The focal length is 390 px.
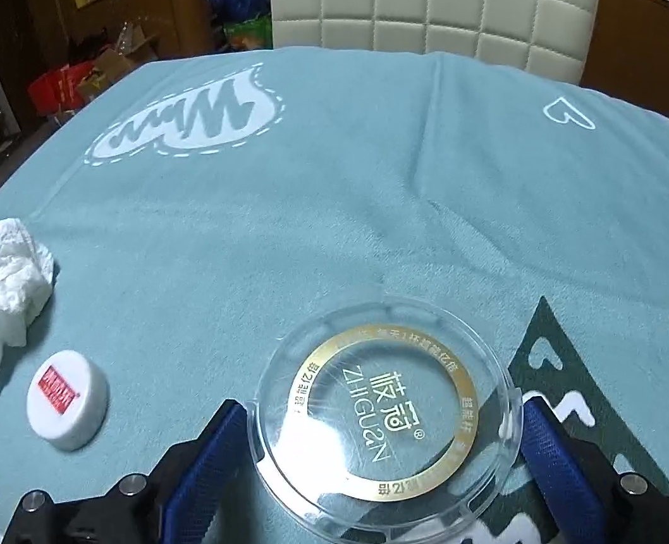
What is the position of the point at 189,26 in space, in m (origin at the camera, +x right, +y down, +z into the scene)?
(-0.810, -1.316, 1.683)

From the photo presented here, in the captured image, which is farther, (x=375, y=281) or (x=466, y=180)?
(x=466, y=180)

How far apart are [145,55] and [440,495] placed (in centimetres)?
232.8

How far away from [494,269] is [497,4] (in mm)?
379

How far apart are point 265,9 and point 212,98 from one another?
246.8cm

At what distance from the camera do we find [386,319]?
13.9 centimetres

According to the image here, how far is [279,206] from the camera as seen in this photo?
18.6 centimetres

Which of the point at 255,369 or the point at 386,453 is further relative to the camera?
the point at 255,369

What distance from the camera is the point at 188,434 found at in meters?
0.12

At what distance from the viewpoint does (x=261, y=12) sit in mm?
2114

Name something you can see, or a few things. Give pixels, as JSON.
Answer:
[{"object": "clear lid", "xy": [384, 420]}]

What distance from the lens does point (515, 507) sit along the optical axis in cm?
9.2

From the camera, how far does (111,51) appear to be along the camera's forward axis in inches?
62.73

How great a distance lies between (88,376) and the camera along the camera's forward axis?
0.12m

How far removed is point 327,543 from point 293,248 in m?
0.12

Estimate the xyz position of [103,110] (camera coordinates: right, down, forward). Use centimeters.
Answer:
(-24.1, -16.9, 32.6)

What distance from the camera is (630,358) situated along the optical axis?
0.12 metres

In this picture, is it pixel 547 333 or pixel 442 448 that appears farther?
pixel 547 333
